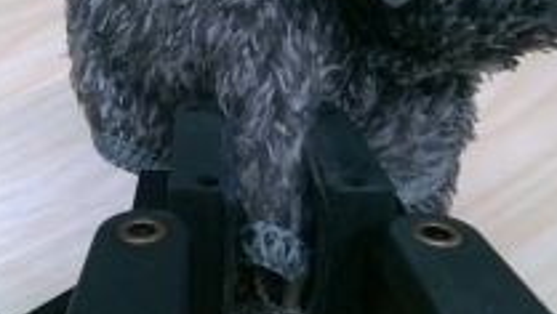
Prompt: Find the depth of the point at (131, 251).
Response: 0.07 m.

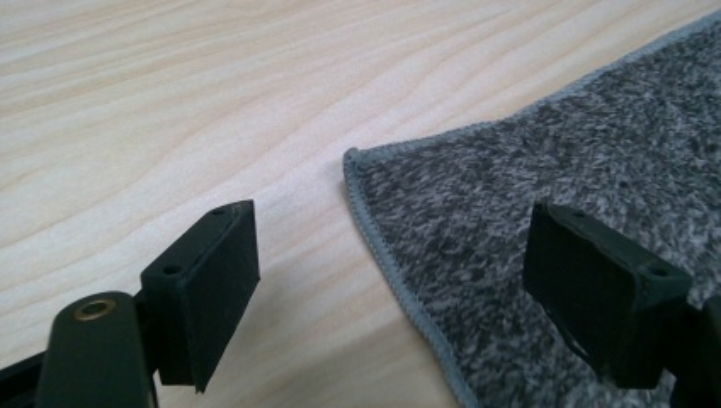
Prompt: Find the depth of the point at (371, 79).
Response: 0.15 m.

